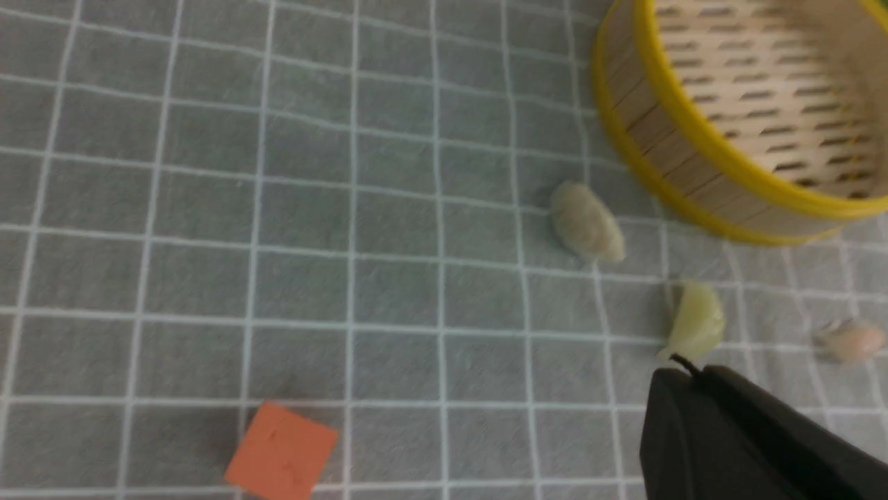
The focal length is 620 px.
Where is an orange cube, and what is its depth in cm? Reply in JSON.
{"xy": [282, 455], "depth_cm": 26.2}
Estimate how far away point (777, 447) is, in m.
0.090
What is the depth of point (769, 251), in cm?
41.7
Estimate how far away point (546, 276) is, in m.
0.362
